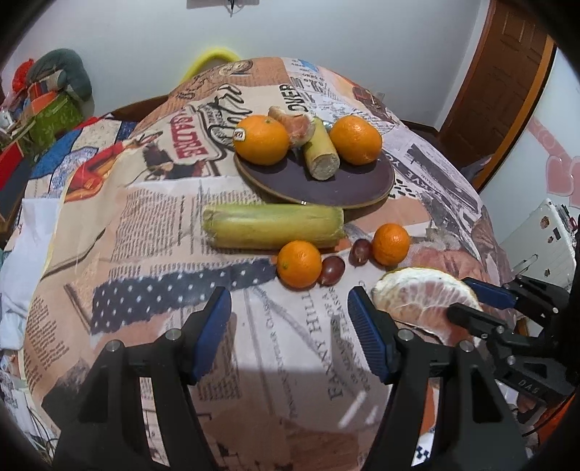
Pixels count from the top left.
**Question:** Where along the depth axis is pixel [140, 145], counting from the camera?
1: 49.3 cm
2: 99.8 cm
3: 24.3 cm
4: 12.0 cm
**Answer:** 3: 24.3 cm

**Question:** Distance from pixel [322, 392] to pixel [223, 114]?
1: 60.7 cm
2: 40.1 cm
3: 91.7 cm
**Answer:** 2: 40.1 cm

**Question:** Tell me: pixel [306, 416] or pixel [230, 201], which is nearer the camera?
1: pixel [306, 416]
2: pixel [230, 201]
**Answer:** 1: pixel [306, 416]

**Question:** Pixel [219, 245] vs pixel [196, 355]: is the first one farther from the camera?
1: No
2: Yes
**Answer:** 2: Yes

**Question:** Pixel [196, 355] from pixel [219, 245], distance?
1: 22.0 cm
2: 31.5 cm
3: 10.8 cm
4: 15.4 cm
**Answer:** 3: 10.8 cm

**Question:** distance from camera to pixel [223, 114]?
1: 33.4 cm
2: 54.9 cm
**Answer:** 1: 33.4 cm

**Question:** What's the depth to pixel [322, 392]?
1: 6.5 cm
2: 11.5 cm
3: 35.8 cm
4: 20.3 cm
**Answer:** 2: 11.5 cm

